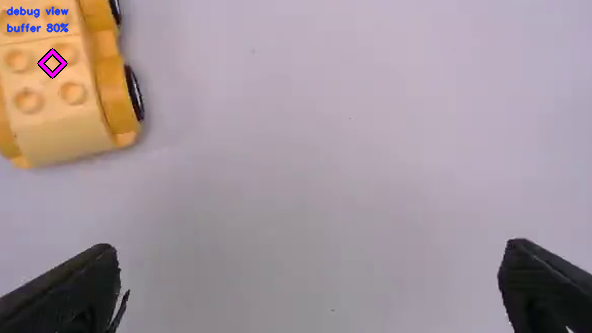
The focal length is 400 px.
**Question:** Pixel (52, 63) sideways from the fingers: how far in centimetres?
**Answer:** 10.3 centimetres to the left

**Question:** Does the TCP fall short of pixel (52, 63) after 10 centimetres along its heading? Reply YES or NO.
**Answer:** NO

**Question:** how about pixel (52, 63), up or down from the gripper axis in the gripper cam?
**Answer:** up

